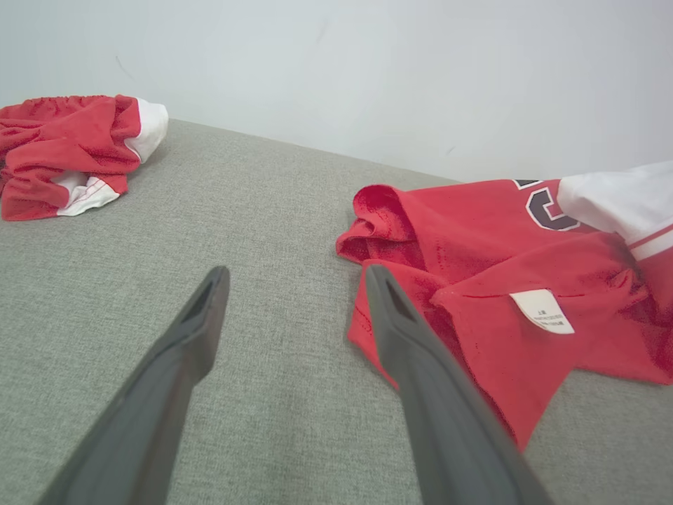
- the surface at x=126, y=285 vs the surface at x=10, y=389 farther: surface at x=126, y=285
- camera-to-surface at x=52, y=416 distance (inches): 5.3
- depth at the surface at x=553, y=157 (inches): 25.9
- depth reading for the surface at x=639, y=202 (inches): 11.2
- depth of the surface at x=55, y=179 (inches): 8.7
